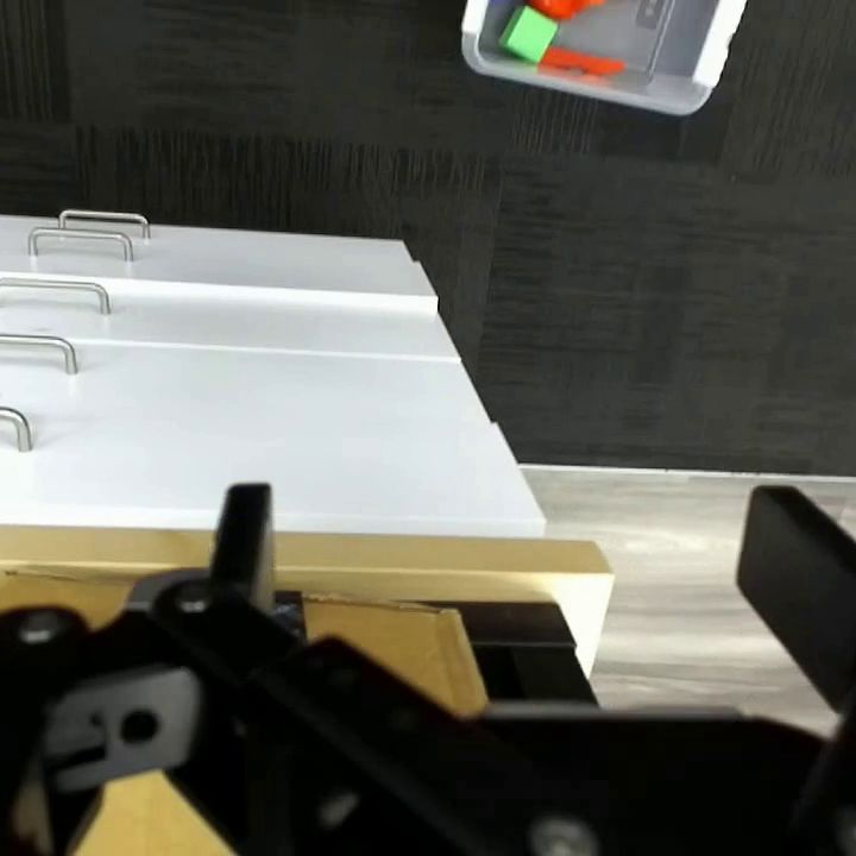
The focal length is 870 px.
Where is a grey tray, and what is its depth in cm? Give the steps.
Position in the image: (617, 54)
Endpoints: (464, 58), (725, 58)
Size in pixels = 725 - 464 = 261 px
Actual size: about 34.1 cm
Distance from the camera = focal length * actual size / size in pixels = 870 * 34.1 / 261 = 113.7 cm
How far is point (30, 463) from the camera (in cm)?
57.2
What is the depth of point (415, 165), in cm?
128.3
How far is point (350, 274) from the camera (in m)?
1.020
